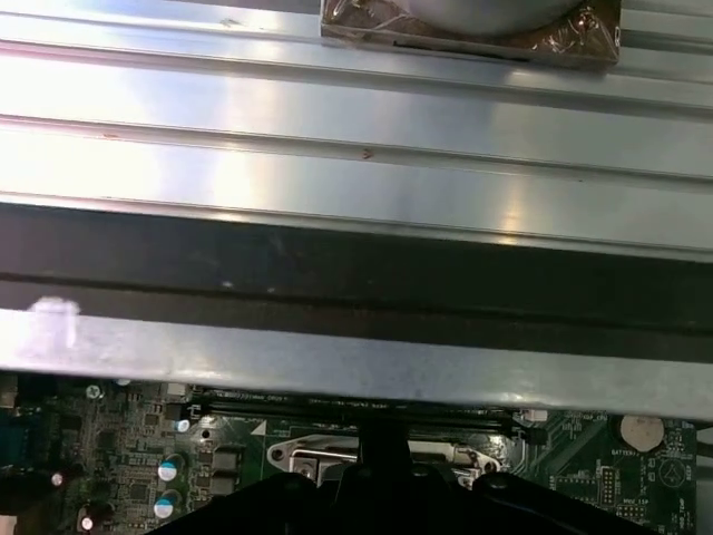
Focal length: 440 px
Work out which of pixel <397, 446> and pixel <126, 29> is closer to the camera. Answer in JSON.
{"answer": "pixel <397, 446>"}
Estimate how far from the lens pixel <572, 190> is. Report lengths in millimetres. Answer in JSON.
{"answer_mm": 236}
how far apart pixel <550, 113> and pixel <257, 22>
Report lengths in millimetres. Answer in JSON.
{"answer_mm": 166}
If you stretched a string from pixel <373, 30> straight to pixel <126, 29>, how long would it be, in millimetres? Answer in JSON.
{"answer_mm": 130}
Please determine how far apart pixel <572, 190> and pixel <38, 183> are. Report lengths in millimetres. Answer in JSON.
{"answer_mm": 278}
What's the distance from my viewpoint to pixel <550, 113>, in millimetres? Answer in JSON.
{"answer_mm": 239}
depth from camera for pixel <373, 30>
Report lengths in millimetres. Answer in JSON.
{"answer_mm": 229}
